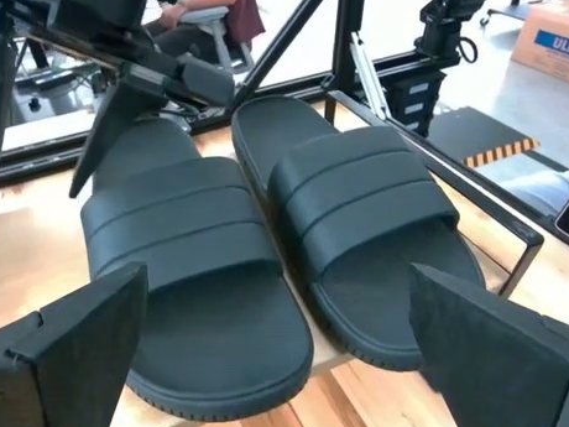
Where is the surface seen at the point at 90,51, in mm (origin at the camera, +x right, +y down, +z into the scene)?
(-105, -88, 208)

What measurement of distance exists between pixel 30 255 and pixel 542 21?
10.912 feet

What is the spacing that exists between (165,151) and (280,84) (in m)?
0.47

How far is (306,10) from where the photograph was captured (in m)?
0.62

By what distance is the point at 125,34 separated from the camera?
0.21 m

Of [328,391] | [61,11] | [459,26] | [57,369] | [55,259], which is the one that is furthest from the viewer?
[459,26]

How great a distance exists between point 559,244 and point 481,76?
8.808ft

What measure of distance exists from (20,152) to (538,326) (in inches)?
26.81

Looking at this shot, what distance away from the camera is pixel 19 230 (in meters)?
0.26

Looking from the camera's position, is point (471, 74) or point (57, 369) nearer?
point (57, 369)

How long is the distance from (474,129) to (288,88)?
1813mm

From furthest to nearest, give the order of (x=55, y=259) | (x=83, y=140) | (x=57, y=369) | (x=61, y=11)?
(x=83, y=140) → (x=55, y=259) → (x=61, y=11) → (x=57, y=369)

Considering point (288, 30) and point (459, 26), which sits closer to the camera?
point (288, 30)

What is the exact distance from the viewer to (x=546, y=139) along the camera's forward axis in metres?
2.19

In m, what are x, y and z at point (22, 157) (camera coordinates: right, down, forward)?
(-0.401, -0.085, 0.576)

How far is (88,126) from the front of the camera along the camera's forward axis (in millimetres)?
653

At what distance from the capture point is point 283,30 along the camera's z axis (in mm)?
622

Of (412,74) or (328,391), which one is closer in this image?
(328,391)

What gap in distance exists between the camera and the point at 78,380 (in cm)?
6.8

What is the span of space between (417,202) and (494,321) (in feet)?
0.48

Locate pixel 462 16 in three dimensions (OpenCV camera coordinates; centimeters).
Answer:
(33.6, -37.5, 79.3)

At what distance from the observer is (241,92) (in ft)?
2.16

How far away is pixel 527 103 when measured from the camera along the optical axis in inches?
97.82
